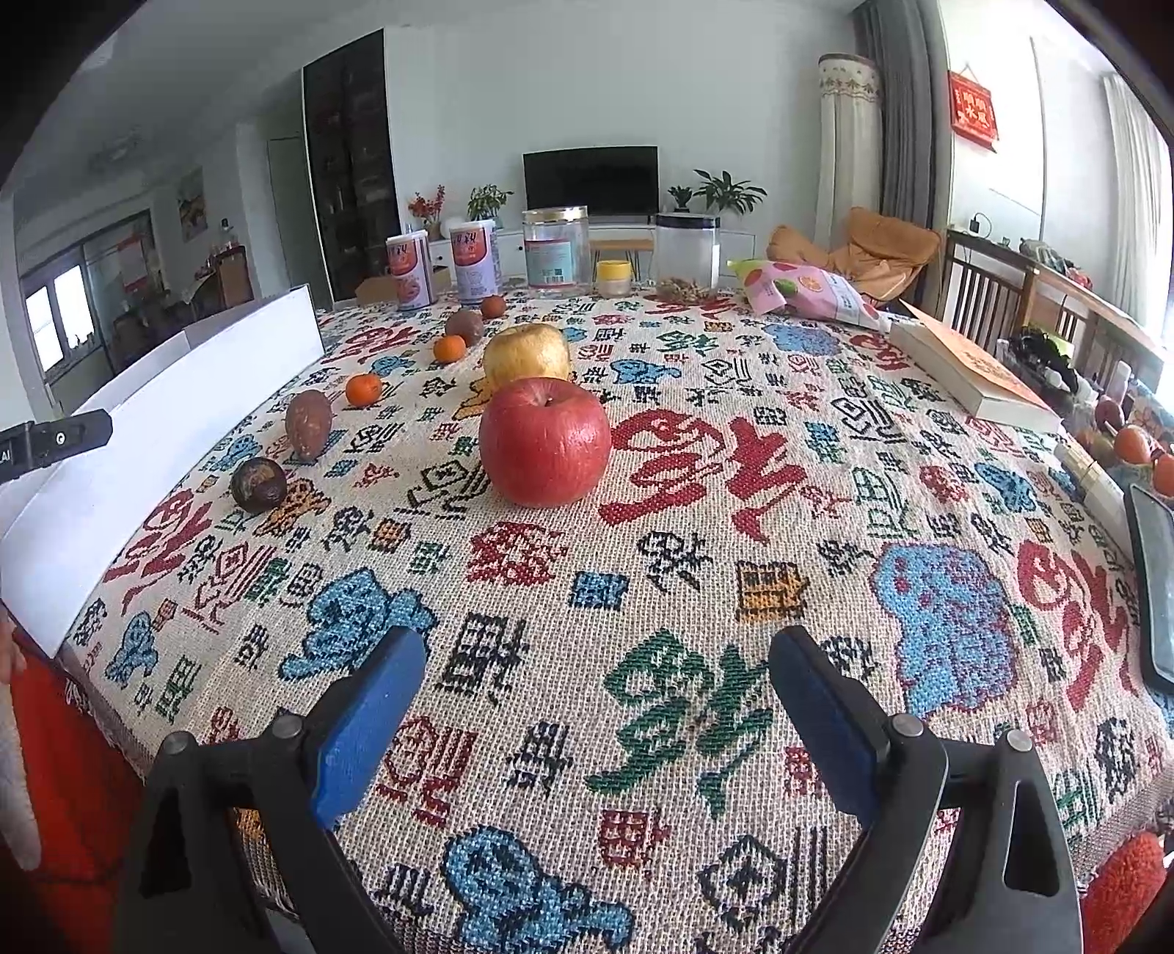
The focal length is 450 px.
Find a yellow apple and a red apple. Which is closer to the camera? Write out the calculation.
Yellow apple: at (532, 349), depth ≈ 28.8 cm
Red apple: at (544, 439), depth ≈ 19.6 cm
Compare the depths: 19.6 < 28.8
Answer: red apple
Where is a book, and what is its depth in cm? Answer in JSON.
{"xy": [960, 365], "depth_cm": 31.7}
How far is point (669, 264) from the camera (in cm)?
50.5
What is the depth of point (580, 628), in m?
0.172
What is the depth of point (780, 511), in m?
0.216
